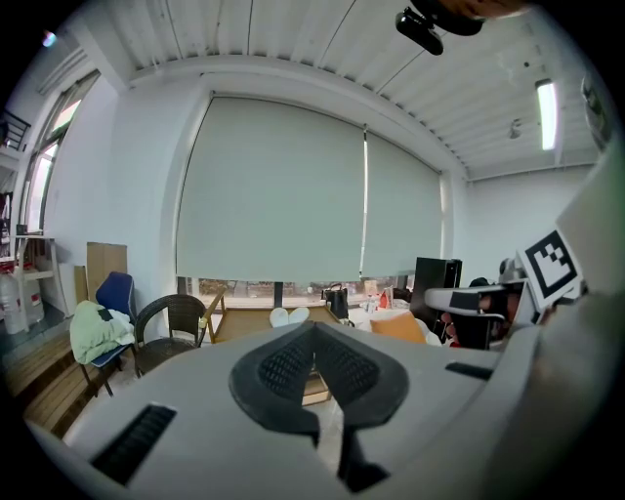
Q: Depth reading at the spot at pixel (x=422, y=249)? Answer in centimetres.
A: approximately 191cm
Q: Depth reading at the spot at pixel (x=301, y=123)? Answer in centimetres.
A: approximately 125cm
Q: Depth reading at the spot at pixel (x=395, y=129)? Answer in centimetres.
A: approximately 148cm
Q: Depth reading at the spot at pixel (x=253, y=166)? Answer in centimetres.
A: approximately 115cm
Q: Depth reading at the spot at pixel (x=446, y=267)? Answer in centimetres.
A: approximately 121cm
